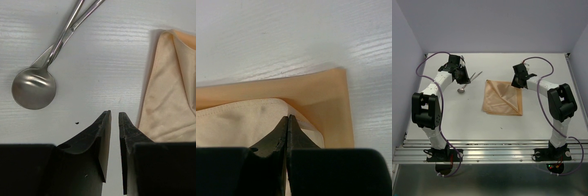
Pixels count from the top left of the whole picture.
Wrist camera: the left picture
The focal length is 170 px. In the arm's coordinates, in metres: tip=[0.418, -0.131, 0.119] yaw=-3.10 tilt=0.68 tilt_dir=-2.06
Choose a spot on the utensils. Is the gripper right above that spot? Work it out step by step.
Utensils: at (68, 29)
Spot straight below the gripper: (89, 86)
Offset right in the picture ≈ -0.022 m
Offset up in the picture ≈ 0.078 m
Picture right, in the arm's axes = (cos(yaw), sin(yaw)) = (cos(-3.10), sin(-3.10)) = (-0.999, -0.042)
Picture up, in the arm's axes = (-sin(yaw), cos(yaw)) = (0.042, -0.999)
Move = offset right * picture right + offset up * picture up = -0.022 * (-0.999, -0.042) + 0.078 * (0.042, -0.999) = (0.025, -0.077) m
Target = tip + move = (0.418, -0.131) + (0.025, -0.077) = (0.443, -0.208) m
Length of the move = sqrt(0.025^2 + (-0.077)^2) = 0.081 m
Lined up (within 0.02 m)? 0.081 >= 0.02, so no
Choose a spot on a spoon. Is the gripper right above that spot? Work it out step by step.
Spoon: at (33, 88)
Spot straight below the gripper: (89, 86)
Offset right in the picture ≈ -0.071 m
Offset up in the picture ≈ 0.009 m
Picture right, in the arm's axes = (cos(yaw), sin(yaw)) = (cos(-3.10), sin(-3.10)) = (-0.999, -0.042)
Picture up, in the arm's axes = (-sin(yaw), cos(yaw)) = (0.042, -0.999)
Move = offset right * picture right + offset up * picture up = -0.071 * (-0.999, -0.042) + 0.009 * (0.042, -0.999) = (0.071, -0.006) m
Target = tip + move = (0.418, -0.131) + (0.071, -0.006) = (0.489, -0.137) m
Length of the move = sqrt(0.071^2 + (-0.006)^2) = 0.071 m
Lined up (within 0.02 m)? 0.071 >= 0.02, so no
